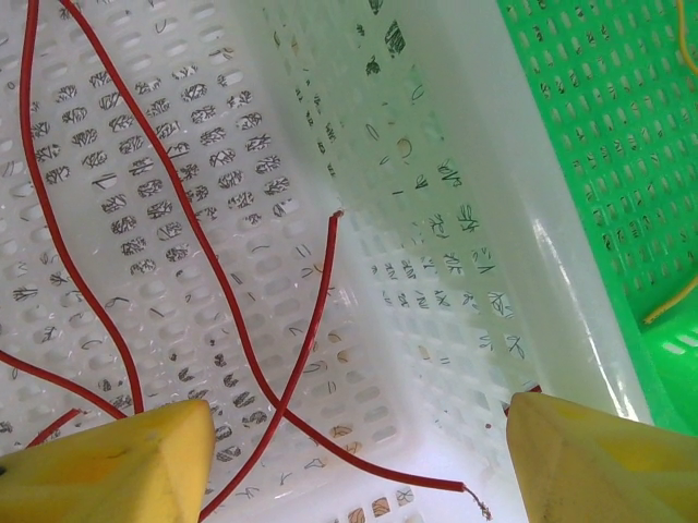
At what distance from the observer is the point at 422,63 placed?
0.086 metres

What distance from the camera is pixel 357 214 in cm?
16.1

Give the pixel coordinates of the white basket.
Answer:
(458,274)

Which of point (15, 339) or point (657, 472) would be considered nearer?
point (657, 472)

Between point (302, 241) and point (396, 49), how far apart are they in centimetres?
9.7

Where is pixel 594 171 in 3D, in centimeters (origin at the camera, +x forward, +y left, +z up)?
(18.2, -10.5, 3.9)

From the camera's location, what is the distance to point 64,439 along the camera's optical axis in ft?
0.243

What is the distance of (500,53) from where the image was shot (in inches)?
3.06

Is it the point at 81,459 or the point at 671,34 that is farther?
the point at 671,34

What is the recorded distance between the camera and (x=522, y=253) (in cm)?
8.5

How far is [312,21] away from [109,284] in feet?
0.420

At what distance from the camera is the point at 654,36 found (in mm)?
180

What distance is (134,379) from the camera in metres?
0.174

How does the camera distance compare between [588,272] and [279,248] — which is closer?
[588,272]

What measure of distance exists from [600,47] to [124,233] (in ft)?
0.702

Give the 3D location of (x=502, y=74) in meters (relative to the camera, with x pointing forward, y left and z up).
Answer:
(0.078, -0.028, 0.035)

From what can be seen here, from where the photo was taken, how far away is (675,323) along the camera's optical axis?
0.179 m

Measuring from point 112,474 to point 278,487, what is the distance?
13.4 cm
